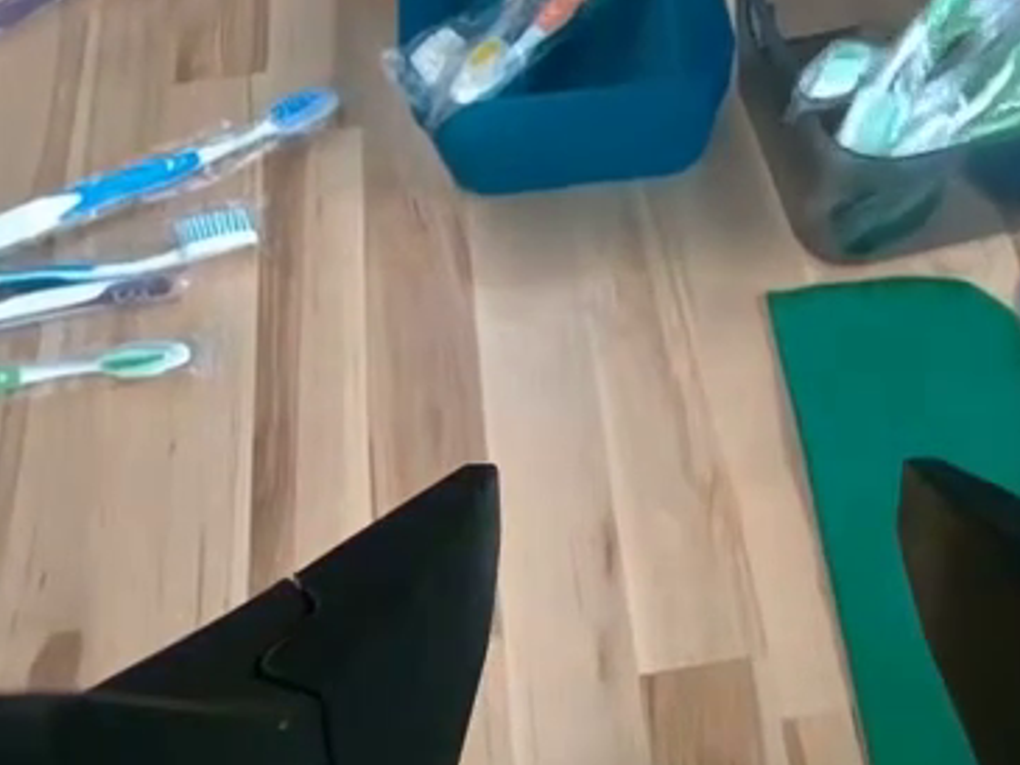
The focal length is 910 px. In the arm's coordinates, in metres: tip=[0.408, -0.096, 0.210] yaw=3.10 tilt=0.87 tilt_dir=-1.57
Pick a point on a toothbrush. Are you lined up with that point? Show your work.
Toothbrush: pixel (306, 110)
Going straight down, the gripper lands at: (692, 714)
Gap right in the image ≈ -0.165 m
Gap up in the image ≈ 0.247 m
Image right, in the arm's axes = (cos(yaw), sin(yaw)) = (cos(3.10), sin(3.10)) = (-0.999, 0.042)
Image up, in the arm's axes = (-sin(yaw), cos(yaw)) = (-0.042, -0.999)
Move = gap right · image right + gap up · image up = -0.165 · (-0.999, 0.042) + 0.247 · (-0.042, -0.999) = (0.154, -0.254) m
Goal = tip + move = (0.408, -0.096) + (0.154, -0.254) = (0.562, -0.350) m
Length of the move = √(0.154² + (-0.254)²) = 0.297 m
Lined up (within 0.02 m)? 0.297 ≥ 0.02, so no
